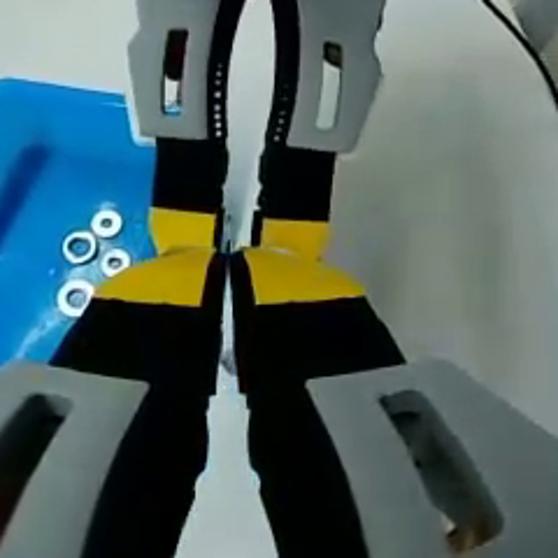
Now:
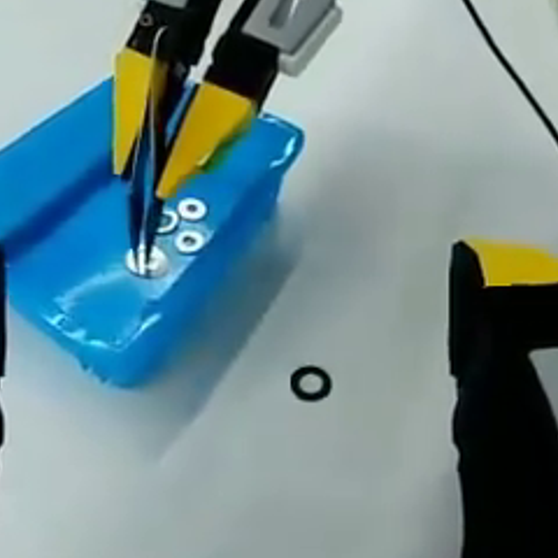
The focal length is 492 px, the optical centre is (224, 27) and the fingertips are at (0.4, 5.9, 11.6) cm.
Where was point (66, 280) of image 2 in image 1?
[7, 348]
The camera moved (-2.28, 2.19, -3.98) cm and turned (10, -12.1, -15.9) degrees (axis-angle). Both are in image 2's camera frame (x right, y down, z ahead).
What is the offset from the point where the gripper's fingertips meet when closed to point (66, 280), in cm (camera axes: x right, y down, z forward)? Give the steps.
In image 1: (7, 348)
Lens distortion: too large to triangulate
Depth by eye ≈ 21.5 cm
Right of the camera ≈ -8.0 cm
Down from the camera ≈ 12.7 cm
Offset = (right, down, depth) - fingertips = (-8.0, 12.7, 21.5) - (0.4, 5.9, 11.6) = (-8.4, 6.8, 9.9) cm
Between the fingers? no
